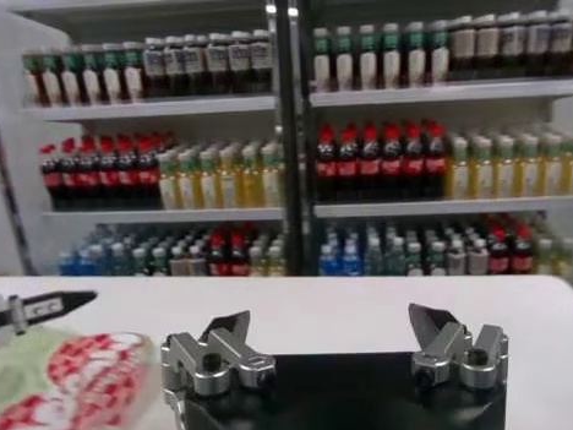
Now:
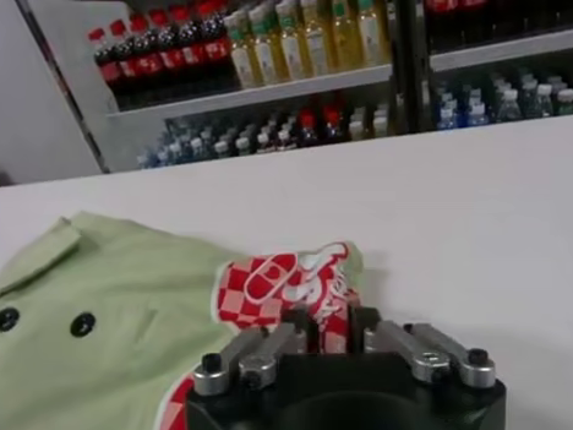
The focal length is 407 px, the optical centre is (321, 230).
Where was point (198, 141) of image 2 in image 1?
[120, 245]
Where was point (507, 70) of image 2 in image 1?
[380, 221]
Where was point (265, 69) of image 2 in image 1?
[185, 197]
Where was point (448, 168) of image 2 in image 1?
[242, 301]
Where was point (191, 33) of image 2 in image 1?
[129, 161]
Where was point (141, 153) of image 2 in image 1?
[65, 249]
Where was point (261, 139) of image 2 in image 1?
[175, 251]
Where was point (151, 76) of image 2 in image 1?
[88, 189]
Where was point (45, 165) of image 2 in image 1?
out of view
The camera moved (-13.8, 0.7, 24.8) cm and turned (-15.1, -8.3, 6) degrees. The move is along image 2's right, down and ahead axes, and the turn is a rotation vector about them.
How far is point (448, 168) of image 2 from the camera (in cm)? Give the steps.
In image 1: (242, 301)
Lens distortion: small
Without the rotation = (242, 301) rotated by (15.1, 8.3, -6) degrees = (305, 197)
Shift in x = 305 − 448 = -143 px
Pixels from centre = 305 − 321 = -16 px
Depth = (focal length × move right − pixels from centre × move ahead) / shift = (407 × (-13.8) − (-16) × 24.8) / (-143) = (-5616.6 − (-396.8)) / (-143) = -5219.8 / (-143) = 36.5 cm
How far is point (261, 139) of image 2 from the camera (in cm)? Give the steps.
In image 1: (175, 251)
Lens distortion: small
Without the rotation = (175, 251) rotated by (15.1, 8.3, -6) degrees = (234, 156)
Shift in x = 234 − 261 = -27 px
Pixels from centre = 234 − 321 = -87 px
Depth = (focal length × move right − pixels from centre × move ahead) / shift = (407 × (-13.8) − (-87) × 24.8) / (-27) = (-5616.6 − (-2157.6)) / (-27) = -3459 / (-27) = 128.1 cm
